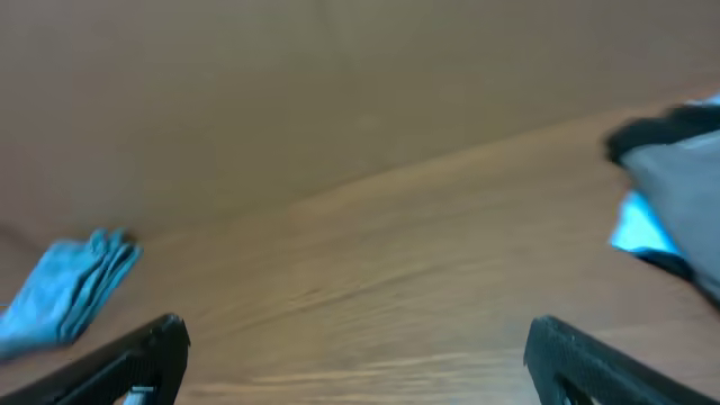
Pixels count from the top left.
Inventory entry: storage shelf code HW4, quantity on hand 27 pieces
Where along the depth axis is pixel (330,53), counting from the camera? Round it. approx. 55 cm
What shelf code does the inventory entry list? HW4
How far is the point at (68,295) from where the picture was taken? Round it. approx. 65 cm
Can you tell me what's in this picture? It's a blurry view of a brown wood-grain surface with folded blue fabric on the left, a pile of grey, black and bright blue items on the right, and two dark gripper fingers at the bottom.
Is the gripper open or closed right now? The gripper is open.
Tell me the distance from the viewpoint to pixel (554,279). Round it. approx. 38 cm
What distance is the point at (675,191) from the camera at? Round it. approx. 35 cm
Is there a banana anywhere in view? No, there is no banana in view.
